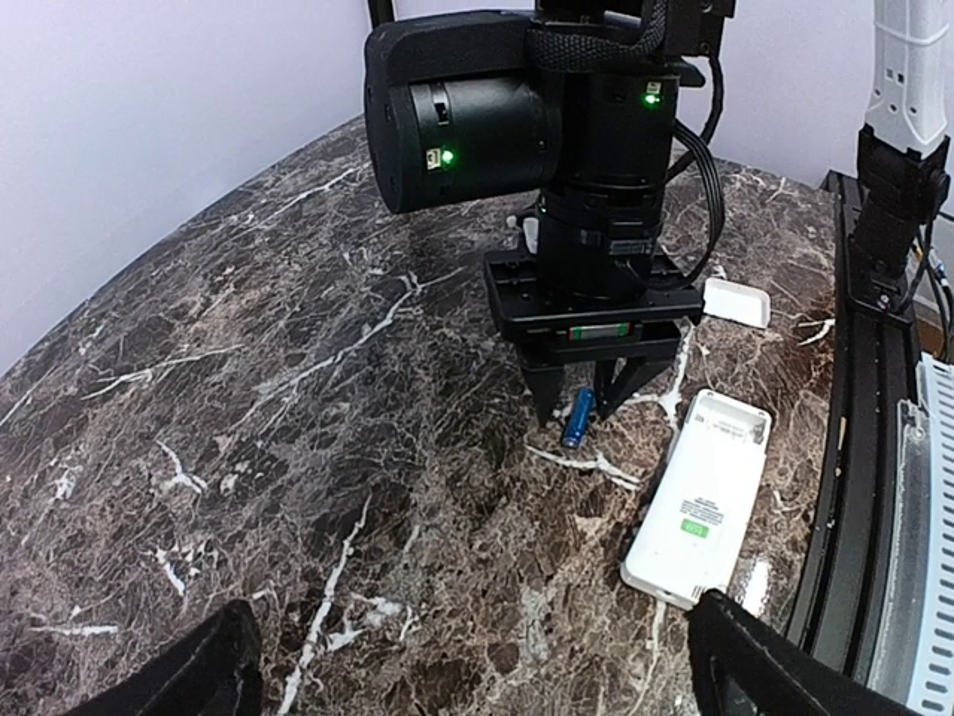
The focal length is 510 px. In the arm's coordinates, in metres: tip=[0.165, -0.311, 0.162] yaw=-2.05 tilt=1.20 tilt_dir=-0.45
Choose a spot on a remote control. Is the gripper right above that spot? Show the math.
Remote control: at (698, 500)
Where the gripper would land: (497, 707)
Error right in the picture ≈ 0.110 m
Error up in the picture ≈ 0.093 m
Picture right, in the arm's axes = (cos(yaw), sin(yaw)) = (cos(-2.05), sin(-2.05)) = (-0.461, -0.887)
Picture up, in the arm's axes = (-sin(yaw), cos(yaw)) = (0.887, -0.461)
Move = error right · picture right + error up · picture up = 0.110 · (-0.461, -0.887) + 0.093 · (0.887, -0.461) = (0.032, -0.140) m
Target = tip + move = (0.165, -0.311) + (0.032, -0.140) = (0.197, -0.451) m
Distance to move = √(0.032² + (-0.140)²) = 0.144 m
Lined up (within 0.02 m)? 0.144 ≥ 0.02, so no
